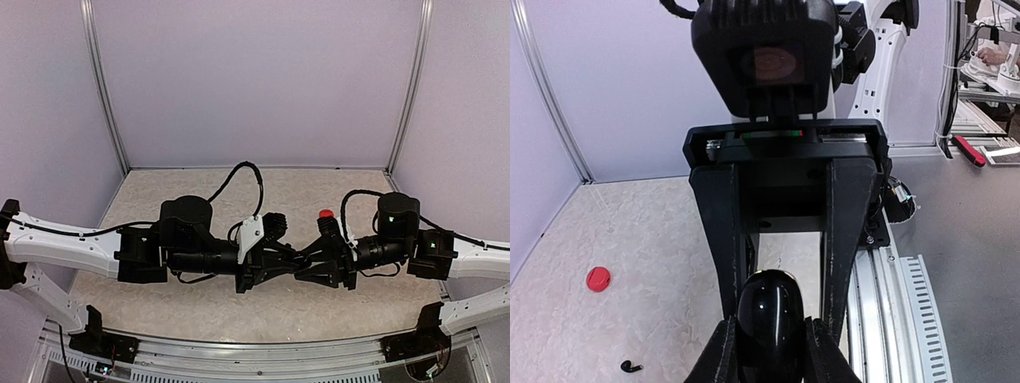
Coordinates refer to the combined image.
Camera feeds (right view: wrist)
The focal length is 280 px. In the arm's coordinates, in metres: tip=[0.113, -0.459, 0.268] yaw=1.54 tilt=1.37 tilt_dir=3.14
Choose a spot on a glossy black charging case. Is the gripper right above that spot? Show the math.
Glossy black charging case: at (769, 315)
Going straight down, the gripper lands at: (769, 331)
Gap right in the picture ≈ 0.004 m
Gap up in the picture ≈ -0.005 m, after correcting for the viewing angle (in raw pixels, the point is above the landing spot)
Picture right, in the arm's axes = (cos(yaw), sin(yaw)) = (cos(1.54), sin(1.54)) = (0.031, 1.000)
Picture up, in the arm's axes = (-sin(yaw), cos(yaw)) = (-1.000, 0.031)
Move = gap right × picture right + gap up × picture up = 0.004 × (0.031, 1.000) + (-0.005) × (-1.000, 0.031) = (0.005, 0.004) m
Target = tip + move = (0.113, -0.459) + (0.005, 0.004) = (0.118, -0.455) m
Length of the move = √(0.005² + 0.004²) = 0.006 m
Lined up (within 0.02 m)? 0.006 < 0.02, so yes
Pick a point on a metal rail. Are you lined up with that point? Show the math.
Metal rail: at (892, 320)
Going straight down, the gripper lands at: (769, 331)
Gap right in the picture ≈ 0.132 m
Gap up in the picture ≈ 0.105 m
Picture right, in the arm's axes = (cos(yaw), sin(yaw)) = (cos(1.54), sin(1.54)) = (0.031, 1.000)
Picture up, in the arm's axes = (-sin(yaw), cos(yaw)) = (-1.000, 0.031)
Move = gap right × picture right + gap up × picture up = 0.132 × (0.031, 1.000) + 0.105 × (-1.000, 0.031) = (-0.101, 0.135) m
Target = tip + move = (0.113, -0.459) + (-0.101, 0.135) = (0.012, -0.324) m
Length of the move = √((-0.101)² + 0.135²) = 0.169 m
Lined up (within 0.02 m)? 0.169 ≥ 0.02, so no
